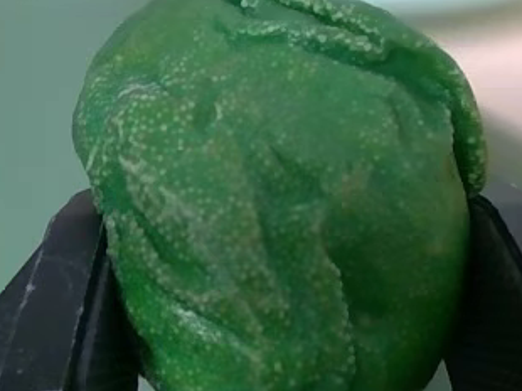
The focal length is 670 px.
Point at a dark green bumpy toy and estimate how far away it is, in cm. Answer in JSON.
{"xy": [282, 150], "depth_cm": 6.6}
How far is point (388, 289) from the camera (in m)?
0.067
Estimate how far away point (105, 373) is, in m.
0.066
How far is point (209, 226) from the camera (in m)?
0.063
